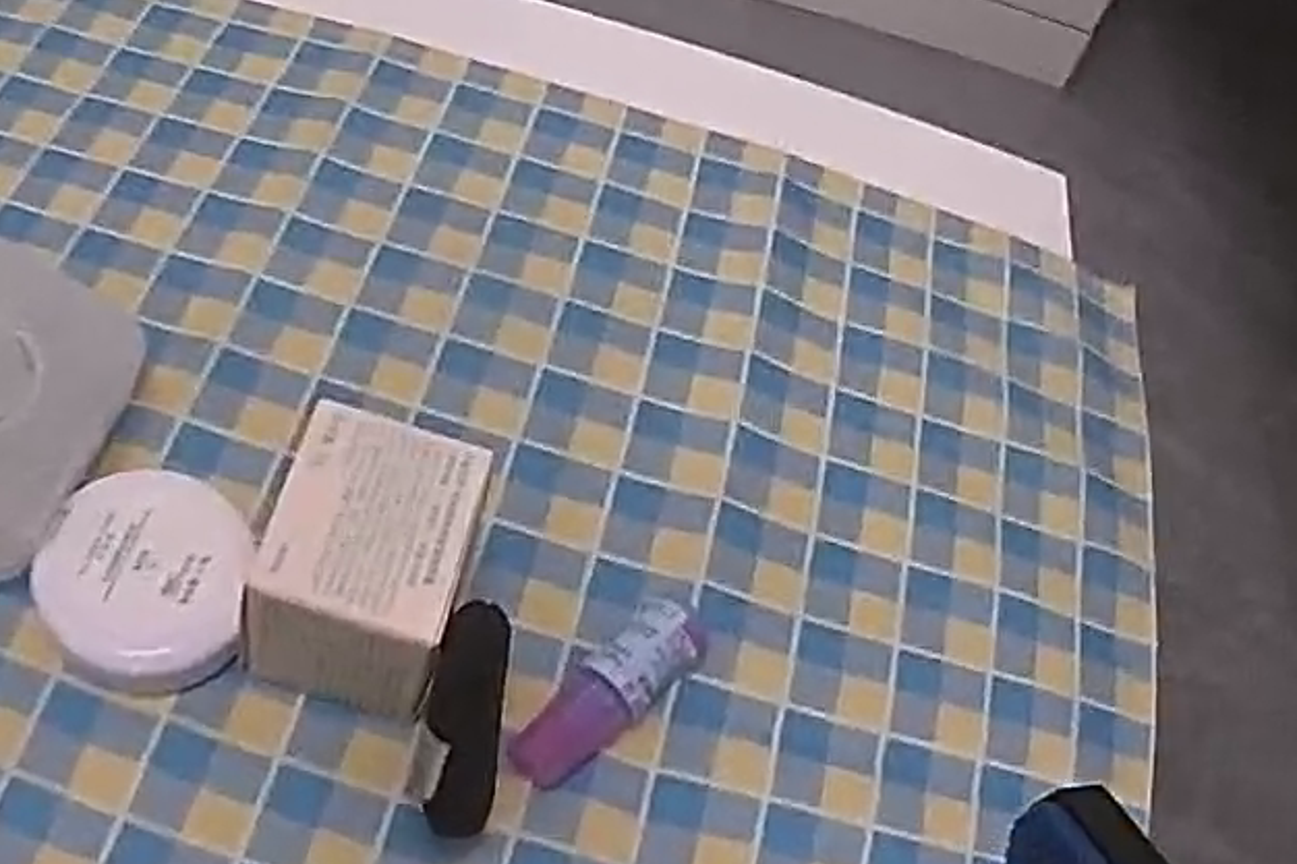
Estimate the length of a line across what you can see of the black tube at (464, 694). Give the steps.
Physical size ≈ 5.3 cm
Endpoints: (451, 840), (473, 599)
Size in the image = √((473 - 451)² + (840 - 599)²) = 242 px
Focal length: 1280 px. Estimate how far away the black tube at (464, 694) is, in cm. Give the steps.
Distance from the camera = focal length × physical size / size in the image = 1280 × 5.3 / 242 = 28.0 cm
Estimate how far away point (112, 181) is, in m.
0.393
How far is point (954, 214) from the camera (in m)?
0.438
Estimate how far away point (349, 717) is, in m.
0.305
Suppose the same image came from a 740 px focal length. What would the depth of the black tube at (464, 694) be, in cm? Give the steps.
Distance from the camera = focal length × physical size / size in the image = 740 × 5.3 / 242 = 16.2 cm
